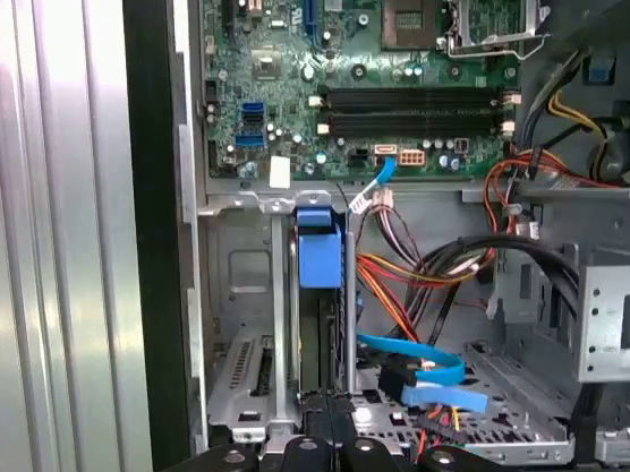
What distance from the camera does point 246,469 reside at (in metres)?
0.103

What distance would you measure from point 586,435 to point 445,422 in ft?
0.241

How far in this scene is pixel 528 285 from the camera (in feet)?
1.091

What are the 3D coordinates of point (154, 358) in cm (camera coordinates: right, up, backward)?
(-7.6, -5.8, -20.8)

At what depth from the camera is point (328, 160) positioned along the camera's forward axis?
0.356m

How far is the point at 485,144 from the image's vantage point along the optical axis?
363 millimetres

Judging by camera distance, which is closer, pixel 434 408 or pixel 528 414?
pixel 434 408

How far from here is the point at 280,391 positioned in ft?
0.765

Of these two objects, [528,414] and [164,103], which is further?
[528,414]

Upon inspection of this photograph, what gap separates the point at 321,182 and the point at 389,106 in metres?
0.078

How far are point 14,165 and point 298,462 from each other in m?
0.377

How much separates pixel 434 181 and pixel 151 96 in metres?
0.246

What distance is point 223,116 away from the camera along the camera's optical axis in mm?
351

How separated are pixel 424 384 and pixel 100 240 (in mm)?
303

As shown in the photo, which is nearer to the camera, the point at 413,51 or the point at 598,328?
the point at 598,328

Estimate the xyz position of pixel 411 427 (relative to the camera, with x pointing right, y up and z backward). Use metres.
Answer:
(0.058, -0.114, -0.264)

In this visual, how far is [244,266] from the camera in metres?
0.378

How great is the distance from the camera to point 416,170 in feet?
1.193

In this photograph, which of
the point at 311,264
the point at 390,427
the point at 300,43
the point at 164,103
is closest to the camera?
the point at 164,103

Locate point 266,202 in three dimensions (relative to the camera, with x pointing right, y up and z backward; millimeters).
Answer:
(-24, 16, -218)

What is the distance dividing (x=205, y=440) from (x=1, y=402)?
0.285 metres

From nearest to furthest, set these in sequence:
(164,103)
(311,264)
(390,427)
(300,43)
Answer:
1. (164,103)
2. (311,264)
3. (390,427)
4. (300,43)

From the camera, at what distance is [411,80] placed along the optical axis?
0.354m
